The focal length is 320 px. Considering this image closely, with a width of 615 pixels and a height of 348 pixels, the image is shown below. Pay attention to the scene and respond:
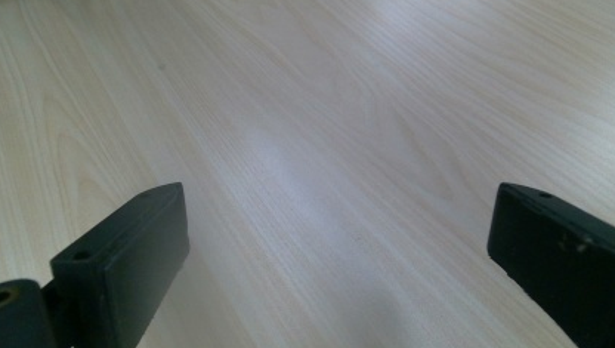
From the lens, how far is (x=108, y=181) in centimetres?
19.5

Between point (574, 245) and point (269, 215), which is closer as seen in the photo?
point (574, 245)

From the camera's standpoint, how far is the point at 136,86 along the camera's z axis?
0.763 feet

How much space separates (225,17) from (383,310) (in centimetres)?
25.1

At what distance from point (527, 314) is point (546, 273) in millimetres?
105

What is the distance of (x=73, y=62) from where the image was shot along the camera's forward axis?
0.246m

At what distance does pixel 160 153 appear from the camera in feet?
0.669

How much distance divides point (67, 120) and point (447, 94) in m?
0.262

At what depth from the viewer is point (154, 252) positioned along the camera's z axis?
0.075 metres

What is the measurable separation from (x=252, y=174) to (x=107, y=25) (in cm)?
19.5

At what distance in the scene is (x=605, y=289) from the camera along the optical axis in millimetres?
62

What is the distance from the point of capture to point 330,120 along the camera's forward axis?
0.214m

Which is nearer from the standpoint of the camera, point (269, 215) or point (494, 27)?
point (269, 215)

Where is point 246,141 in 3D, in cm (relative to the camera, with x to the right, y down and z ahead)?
(-3.9, -2.1, 20.7)

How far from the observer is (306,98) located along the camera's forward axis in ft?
0.732

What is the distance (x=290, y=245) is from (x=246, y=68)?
0.138m

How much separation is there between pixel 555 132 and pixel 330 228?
16.1 cm

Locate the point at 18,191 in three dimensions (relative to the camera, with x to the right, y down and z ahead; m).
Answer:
(-0.174, 0.011, 0.193)

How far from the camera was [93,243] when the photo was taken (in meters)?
0.063

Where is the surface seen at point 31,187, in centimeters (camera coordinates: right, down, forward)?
(-16.7, 0.8, 19.4)

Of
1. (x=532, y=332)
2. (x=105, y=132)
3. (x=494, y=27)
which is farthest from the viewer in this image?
(x=494, y=27)

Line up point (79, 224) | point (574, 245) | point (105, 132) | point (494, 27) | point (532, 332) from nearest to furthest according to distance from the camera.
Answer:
point (574, 245)
point (532, 332)
point (79, 224)
point (105, 132)
point (494, 27)

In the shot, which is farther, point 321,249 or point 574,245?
point 321,249
